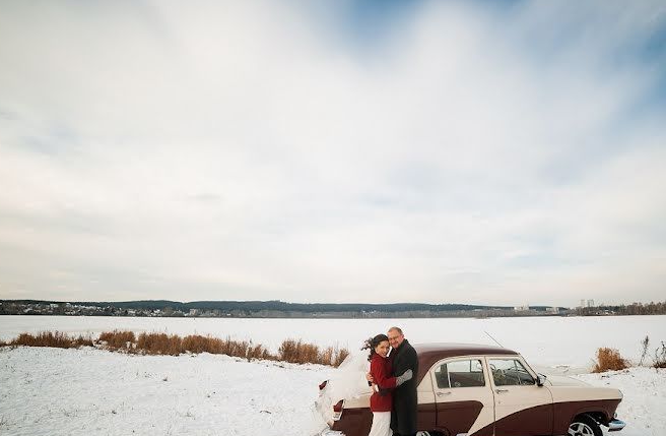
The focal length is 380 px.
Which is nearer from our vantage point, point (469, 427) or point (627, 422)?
point (469, 427)

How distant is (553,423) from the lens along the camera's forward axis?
18.4 feet

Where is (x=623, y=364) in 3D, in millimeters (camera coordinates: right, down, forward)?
(11925, 6040, 13847)

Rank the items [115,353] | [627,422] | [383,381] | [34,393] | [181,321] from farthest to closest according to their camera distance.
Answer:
[181,321] → [115,353] → [34,393] → [627,422] → [383,381]

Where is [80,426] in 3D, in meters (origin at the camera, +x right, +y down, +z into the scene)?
(-5.05, 4.32, 8.19)

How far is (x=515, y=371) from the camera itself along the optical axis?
597 centimetres

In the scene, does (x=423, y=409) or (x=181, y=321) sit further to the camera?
(x=181, y=321)

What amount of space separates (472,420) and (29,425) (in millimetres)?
8615

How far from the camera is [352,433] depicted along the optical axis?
5.44 meters

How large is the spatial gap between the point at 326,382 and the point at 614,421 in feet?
16.3

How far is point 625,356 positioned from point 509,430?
63.3 feet

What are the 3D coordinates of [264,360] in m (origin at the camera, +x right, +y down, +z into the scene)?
(-3.28, 7.34, 19.37)

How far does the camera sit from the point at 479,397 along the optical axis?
560 centimetres

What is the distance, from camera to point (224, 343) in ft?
73.9

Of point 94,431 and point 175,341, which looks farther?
point 175,341

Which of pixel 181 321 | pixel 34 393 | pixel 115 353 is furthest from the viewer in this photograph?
pixel 181 321

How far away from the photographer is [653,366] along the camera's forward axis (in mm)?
13082

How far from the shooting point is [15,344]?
20.2 metres

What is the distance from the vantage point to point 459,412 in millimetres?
5511

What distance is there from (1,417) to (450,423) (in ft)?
30.2

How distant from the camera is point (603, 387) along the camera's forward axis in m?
5.71

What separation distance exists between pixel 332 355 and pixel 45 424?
14.1 meters

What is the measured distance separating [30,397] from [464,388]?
10677 mm
